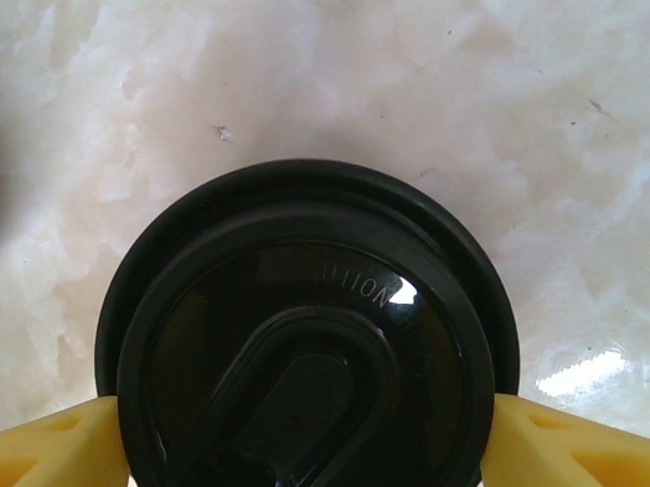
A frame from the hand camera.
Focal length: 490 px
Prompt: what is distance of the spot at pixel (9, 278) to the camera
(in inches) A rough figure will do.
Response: 7

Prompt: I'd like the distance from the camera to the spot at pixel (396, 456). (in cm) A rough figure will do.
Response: 9

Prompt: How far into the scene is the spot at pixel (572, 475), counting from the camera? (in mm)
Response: 66

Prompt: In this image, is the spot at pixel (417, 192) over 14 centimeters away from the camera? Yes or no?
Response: No.

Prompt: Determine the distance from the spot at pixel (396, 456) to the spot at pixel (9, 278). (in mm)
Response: 150

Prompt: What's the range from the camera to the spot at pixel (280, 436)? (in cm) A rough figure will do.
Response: 9

